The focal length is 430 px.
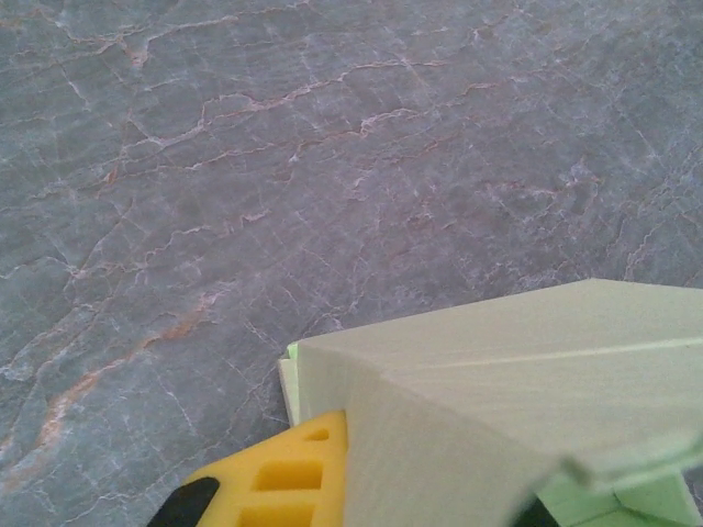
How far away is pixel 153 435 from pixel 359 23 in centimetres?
27.9

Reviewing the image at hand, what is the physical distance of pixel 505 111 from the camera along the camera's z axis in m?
0.289

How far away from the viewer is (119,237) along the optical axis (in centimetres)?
20.9

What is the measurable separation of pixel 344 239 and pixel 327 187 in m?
0.033

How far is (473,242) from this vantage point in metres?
0.246

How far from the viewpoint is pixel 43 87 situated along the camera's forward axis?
9.14 inches

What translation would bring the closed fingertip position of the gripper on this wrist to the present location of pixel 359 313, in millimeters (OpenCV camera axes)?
(6, -10, 124)

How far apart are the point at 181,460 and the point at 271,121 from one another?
7.17 inches

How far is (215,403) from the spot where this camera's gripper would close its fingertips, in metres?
0.116

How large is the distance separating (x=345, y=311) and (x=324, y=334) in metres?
0.016

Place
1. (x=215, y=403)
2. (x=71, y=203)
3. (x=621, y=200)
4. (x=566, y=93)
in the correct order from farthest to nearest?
(x=566, y=93)
(x=621, y=200)
(x=71, y=203)
(x=215, y=403)

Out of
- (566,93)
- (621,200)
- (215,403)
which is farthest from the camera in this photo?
(566,93)

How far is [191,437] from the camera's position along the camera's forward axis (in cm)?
18.3

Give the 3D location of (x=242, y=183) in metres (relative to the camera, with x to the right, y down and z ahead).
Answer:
(-0.056, -0.043, 0.232)

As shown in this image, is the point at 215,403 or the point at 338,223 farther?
the point at 338,223

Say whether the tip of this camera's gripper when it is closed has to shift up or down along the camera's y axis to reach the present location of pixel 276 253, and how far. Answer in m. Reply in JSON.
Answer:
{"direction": "up", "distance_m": 0.041}

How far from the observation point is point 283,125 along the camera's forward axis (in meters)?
0.252

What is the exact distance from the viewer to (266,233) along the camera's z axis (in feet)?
0.737

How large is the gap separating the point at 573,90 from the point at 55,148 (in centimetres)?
33.3

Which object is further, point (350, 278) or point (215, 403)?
point (350, 278)

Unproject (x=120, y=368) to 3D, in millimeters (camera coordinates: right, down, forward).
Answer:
(-99, 46, 188)

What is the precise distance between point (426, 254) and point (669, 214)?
0.177m

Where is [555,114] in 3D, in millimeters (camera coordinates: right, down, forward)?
(145, -104, 297)

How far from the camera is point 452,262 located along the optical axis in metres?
0.238

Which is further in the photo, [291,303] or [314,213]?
[314,213]

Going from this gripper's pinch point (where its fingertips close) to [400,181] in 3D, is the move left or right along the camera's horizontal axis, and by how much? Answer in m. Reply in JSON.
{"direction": "right", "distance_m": 0.030}

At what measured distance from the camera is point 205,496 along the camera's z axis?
59 millimetres
